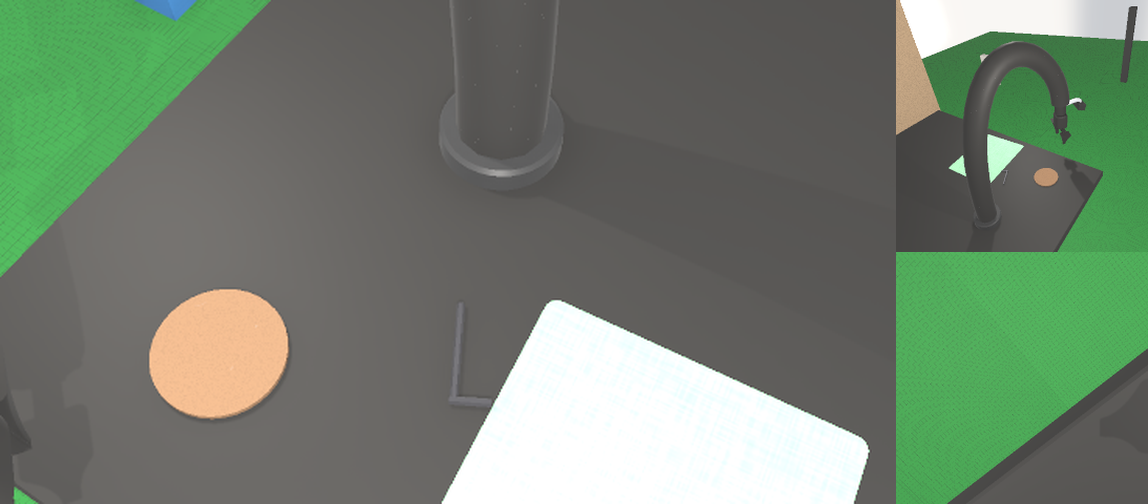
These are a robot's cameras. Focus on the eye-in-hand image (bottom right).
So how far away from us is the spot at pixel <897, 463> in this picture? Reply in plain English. Around 112.7 centimeters.
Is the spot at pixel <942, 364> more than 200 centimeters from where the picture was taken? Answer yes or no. no
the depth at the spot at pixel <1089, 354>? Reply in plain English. The camera is 104.1 centimeters from the spot at pixel <1089, 354>.
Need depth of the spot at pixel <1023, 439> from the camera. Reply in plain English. Around 109.9 centimeters.
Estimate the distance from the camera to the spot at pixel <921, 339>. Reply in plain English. Roughly 104.6 centimeters from the viewpoint.
